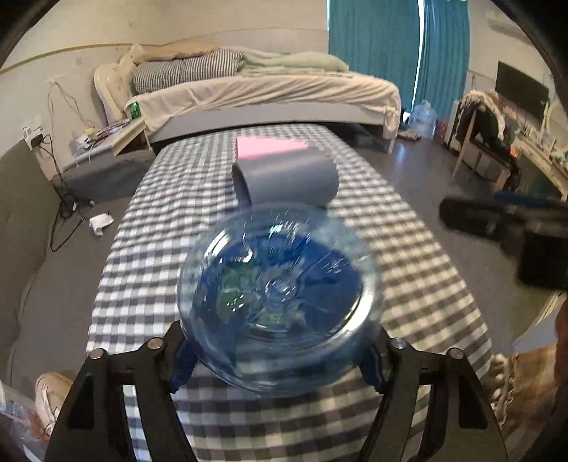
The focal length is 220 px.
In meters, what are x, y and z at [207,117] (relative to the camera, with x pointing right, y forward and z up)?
(-0.432, 1.172, 0.797)

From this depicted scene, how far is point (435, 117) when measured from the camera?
1750mm

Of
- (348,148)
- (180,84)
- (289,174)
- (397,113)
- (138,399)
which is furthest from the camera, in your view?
(397,113)

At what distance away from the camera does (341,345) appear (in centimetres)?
7.1

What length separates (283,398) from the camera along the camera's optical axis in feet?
0.391

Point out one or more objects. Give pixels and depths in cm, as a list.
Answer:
- checked table (408, 248): 20.6 cm
- cup (279, 296): 8.4 cm

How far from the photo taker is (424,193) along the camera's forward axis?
1.149 meters

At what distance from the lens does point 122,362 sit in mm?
61

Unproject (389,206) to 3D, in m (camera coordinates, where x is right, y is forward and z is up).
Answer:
(0.148, 0.254, 0.048)

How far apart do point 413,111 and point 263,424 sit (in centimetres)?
314.0

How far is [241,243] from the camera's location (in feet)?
0.312

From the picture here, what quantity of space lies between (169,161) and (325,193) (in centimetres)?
31.0

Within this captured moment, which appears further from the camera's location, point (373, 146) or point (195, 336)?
point (373, 146)

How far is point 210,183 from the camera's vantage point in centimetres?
29.7

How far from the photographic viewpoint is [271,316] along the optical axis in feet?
0.262

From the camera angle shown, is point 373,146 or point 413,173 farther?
point 373,146

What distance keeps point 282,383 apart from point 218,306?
40mm

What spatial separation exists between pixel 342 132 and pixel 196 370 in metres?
1.982
